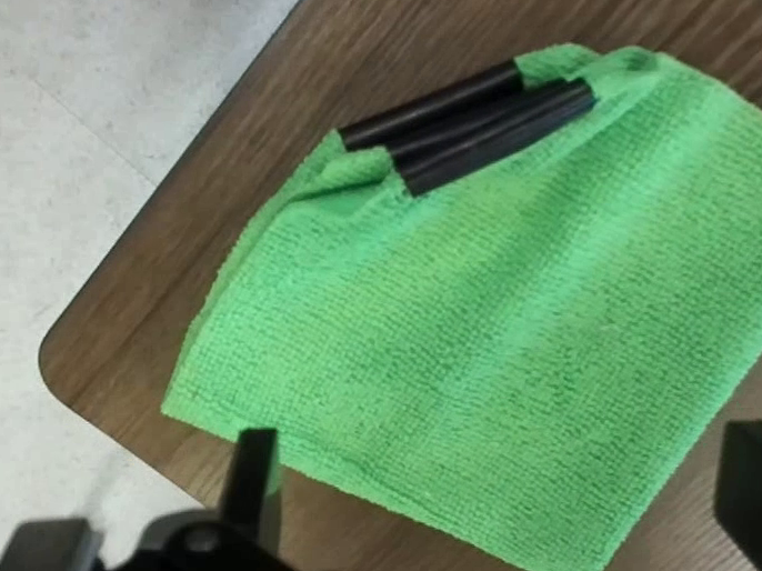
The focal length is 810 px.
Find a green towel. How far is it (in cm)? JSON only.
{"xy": [491, 337], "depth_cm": 24.9}
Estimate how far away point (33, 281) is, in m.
0.979
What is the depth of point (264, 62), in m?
0.227
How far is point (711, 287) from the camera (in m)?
0.238
